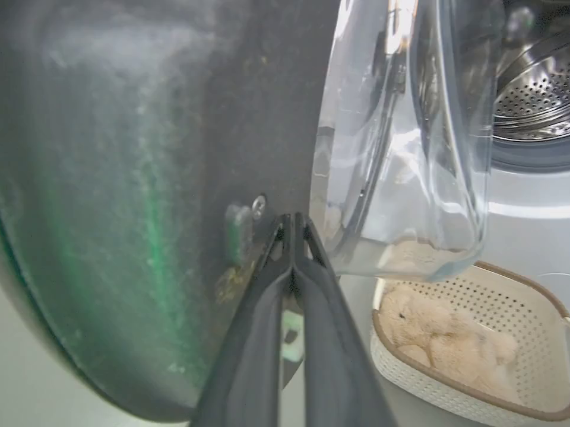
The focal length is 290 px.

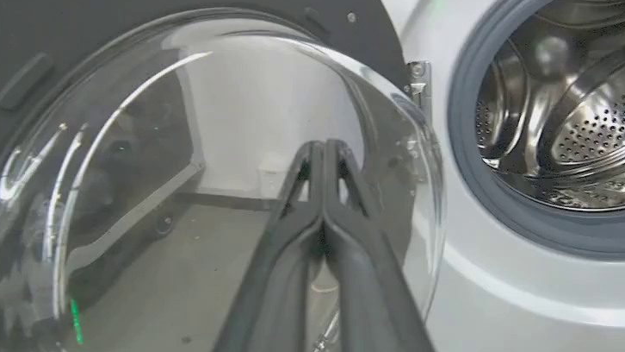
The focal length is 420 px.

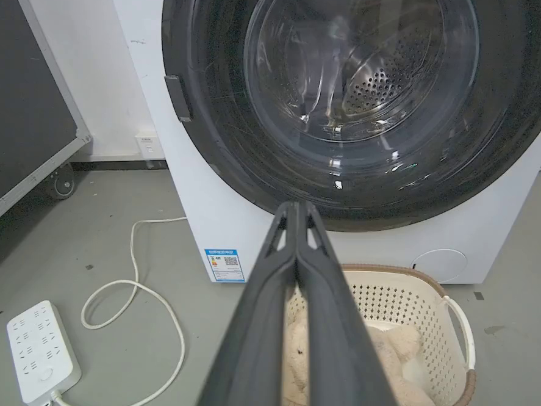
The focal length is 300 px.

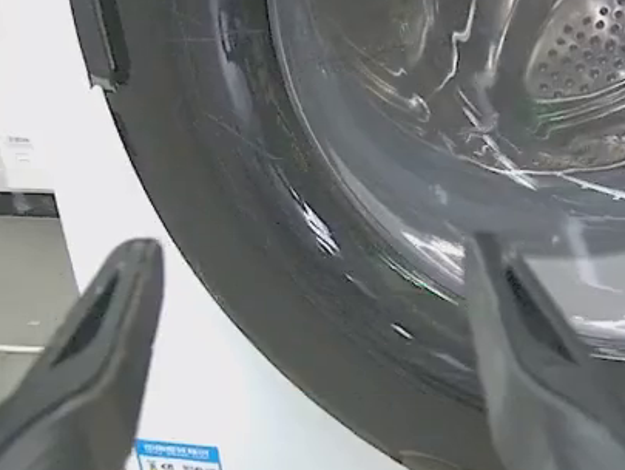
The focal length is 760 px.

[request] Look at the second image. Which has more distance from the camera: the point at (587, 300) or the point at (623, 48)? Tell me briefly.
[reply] I'd go with the point at (623, 48).
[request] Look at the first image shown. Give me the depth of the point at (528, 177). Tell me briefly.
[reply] Close to 44.6 centimeters.
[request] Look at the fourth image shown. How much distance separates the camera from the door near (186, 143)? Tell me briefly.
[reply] About 40.1 centimeters.
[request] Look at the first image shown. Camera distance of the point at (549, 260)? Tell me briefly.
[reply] Somewhere near 49.4 centimeters.
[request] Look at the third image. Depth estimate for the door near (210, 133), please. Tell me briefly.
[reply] Looks like 43.5 centimeters.
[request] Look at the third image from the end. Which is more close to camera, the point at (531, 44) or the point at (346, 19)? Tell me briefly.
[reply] The point at (346, 19), it seems.
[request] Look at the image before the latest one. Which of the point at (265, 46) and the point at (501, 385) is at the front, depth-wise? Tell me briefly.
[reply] The point at (265, 46), by the look of it.
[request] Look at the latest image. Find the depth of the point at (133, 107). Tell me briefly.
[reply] Looks like 39.3 centimeters.
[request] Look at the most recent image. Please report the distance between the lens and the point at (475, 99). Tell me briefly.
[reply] That's 43.0 centimeters.
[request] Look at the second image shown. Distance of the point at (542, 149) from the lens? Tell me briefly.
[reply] 79.0 centimeters or so.
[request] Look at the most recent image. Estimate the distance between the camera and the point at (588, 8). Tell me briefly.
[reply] Roughly 39.4 centimeters from the viewpoint.
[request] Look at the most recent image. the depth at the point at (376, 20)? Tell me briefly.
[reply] Close to 40.9 centimeters.
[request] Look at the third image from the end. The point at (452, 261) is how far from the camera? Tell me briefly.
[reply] Approximately 52.3 centimeters.
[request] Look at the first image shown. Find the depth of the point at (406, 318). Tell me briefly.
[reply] Roughly 49.1 centimeters from the viewpoint.
